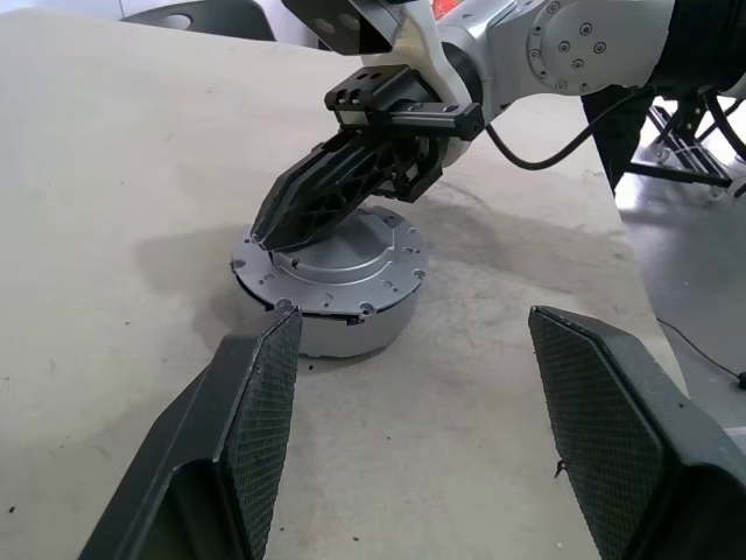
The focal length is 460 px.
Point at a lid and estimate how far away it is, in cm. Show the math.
Position in the image: (373, 251)
Endpoints: (246, 288), (425, 247)
Size in the image = √((425 − 246)² + (288 − 247)²) = 184 px
Actual size ≈ 9.2 cm
Depth = focal length × actual size ÷ size in the image = 460 × 9.2 ÷ 184 = 23.0 cm
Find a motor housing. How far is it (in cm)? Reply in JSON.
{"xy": [351, 333], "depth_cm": 20.8}
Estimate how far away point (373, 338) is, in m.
0.216
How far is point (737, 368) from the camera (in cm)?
103.4
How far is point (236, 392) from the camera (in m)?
0.067
